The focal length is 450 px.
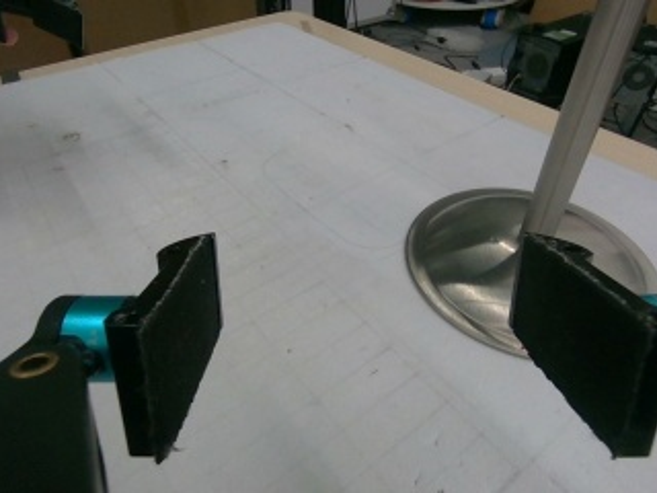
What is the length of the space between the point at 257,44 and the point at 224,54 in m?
0.051

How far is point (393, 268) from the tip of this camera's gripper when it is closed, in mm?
164

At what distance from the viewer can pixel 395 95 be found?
45.8 cm

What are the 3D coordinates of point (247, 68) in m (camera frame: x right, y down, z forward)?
(-0.095, -0.208, 0.519)

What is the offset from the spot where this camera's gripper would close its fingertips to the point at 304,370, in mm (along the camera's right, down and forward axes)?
(-18, 55, 109)

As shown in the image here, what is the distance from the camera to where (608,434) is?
73 millimetres

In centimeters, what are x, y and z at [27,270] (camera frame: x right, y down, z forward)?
(-18.9, 1.5, 27.5)

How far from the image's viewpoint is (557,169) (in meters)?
0.230

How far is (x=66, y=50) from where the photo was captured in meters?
1.573

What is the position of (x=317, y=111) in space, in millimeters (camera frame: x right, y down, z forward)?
(-11, -130, 433)

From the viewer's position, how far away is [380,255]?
11.09 inches

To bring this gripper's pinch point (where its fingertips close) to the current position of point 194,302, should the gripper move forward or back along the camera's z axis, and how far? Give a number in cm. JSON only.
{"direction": "back", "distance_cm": 2.5}

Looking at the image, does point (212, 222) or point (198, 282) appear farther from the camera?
point (212, 222)

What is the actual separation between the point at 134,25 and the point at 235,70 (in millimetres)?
1377

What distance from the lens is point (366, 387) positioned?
0.214 meters

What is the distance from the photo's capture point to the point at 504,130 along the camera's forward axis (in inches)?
15.79

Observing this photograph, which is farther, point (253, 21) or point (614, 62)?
point (253, 21)

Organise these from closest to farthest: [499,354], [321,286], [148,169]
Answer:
[499,354]
[321,286]
[148,169]

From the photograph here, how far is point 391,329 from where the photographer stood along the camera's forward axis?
0.239 metres

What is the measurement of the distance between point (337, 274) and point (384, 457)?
11.1 centimetres

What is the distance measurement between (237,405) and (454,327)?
0.390 feet

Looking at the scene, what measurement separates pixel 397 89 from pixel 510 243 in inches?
9.98

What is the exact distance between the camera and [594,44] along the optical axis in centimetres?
19.6

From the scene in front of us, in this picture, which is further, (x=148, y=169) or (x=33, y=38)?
(x=33, y=38)

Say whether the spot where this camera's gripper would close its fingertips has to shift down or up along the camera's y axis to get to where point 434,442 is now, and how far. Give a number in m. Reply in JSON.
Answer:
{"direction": "down", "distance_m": 0.079}

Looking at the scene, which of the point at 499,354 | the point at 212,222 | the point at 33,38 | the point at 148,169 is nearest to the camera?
the point at 499,354
